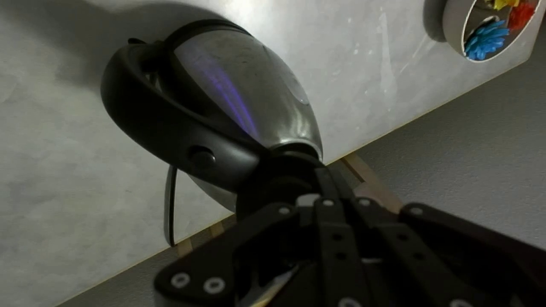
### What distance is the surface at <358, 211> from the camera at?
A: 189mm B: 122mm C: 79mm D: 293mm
B

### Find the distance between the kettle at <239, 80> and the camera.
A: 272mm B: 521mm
A

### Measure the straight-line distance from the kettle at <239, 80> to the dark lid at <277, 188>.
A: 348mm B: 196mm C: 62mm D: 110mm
D

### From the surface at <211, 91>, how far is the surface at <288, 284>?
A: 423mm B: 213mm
B

